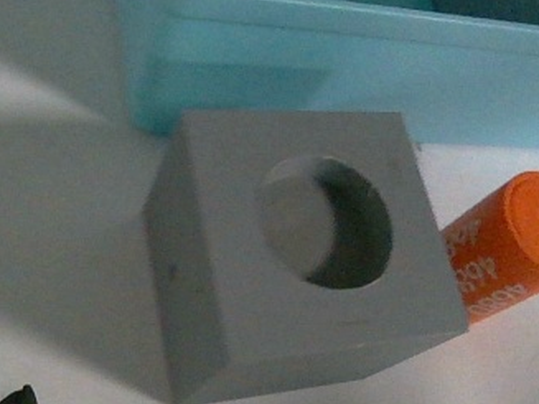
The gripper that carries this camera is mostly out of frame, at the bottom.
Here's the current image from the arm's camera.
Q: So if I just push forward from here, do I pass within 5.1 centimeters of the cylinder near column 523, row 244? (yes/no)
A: no
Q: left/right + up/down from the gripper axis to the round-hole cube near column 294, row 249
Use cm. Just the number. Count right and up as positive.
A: [1.2, -4.1]
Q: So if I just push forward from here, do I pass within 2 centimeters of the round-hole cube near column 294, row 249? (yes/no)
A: no
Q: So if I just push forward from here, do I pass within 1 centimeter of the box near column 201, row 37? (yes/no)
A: no
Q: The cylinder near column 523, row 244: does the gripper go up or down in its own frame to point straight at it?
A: down
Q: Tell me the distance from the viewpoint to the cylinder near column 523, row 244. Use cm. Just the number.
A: 24.3
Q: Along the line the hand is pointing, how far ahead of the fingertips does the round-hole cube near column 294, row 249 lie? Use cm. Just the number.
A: 12.0
